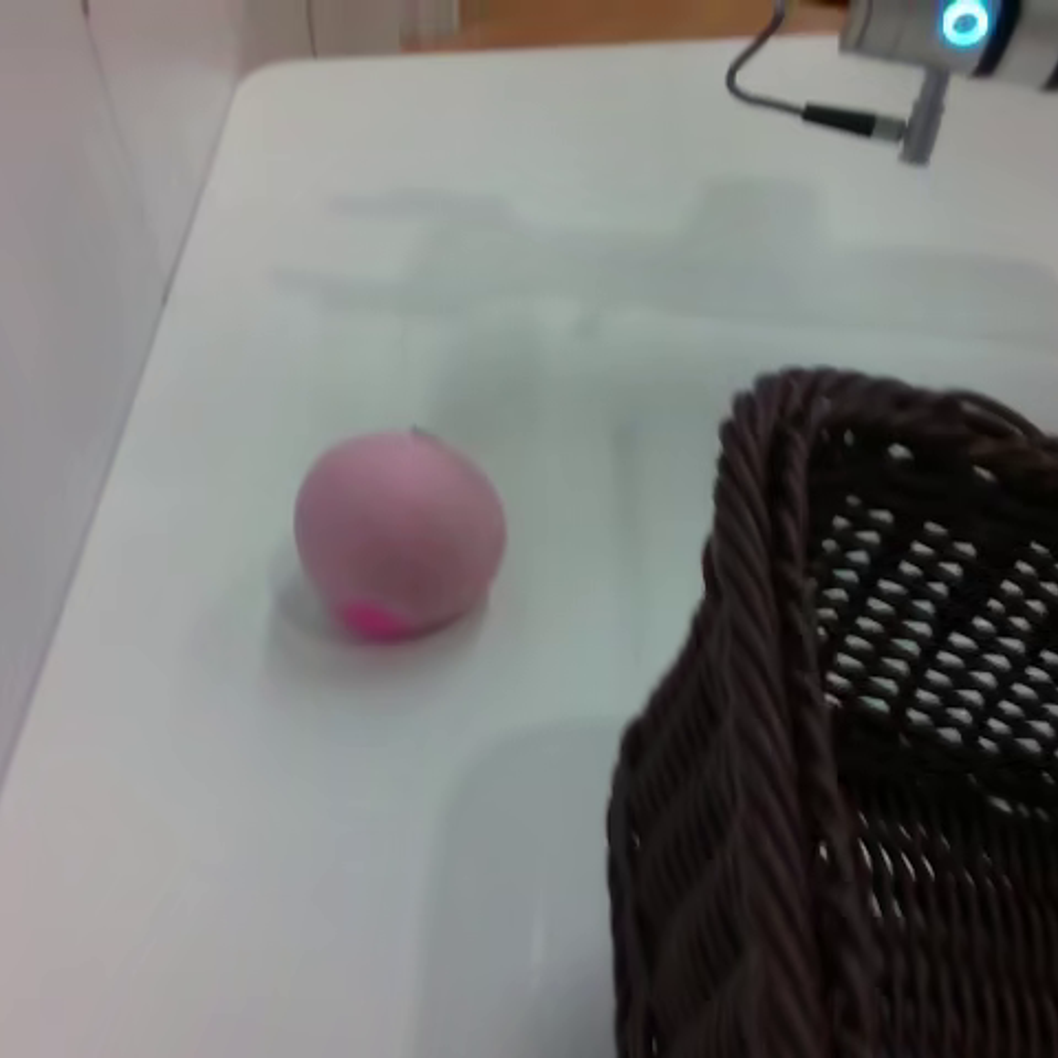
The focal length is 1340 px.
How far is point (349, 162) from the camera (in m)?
0.750
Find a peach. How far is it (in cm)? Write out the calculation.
Position in the image: (400, 536)
Edge pixels: (301, 559), (500, 509)
Apparent span = sqrt((500 - 301)**2 + (559 - 509)**2) = 205 px
True span ~ 7.4 cm
Distance from the camera = focal length * true span / apparent span = 1340 * 7.4 / 205 = 48.4 cm
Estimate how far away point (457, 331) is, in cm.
63.9
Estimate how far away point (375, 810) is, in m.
0.457
